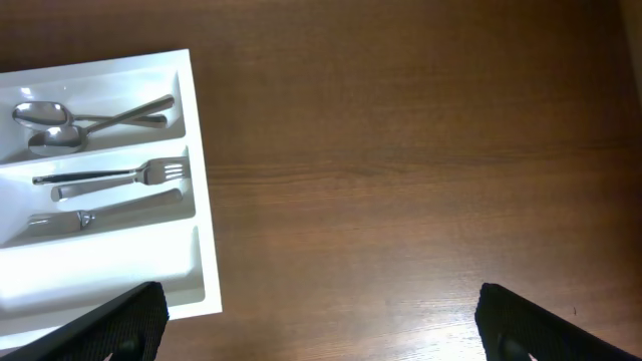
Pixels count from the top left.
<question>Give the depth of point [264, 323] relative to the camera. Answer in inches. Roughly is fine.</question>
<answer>17 inches</answer>
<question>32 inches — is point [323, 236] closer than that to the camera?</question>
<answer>Yes</answer>
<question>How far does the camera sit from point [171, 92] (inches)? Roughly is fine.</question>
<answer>18 inches</answer>
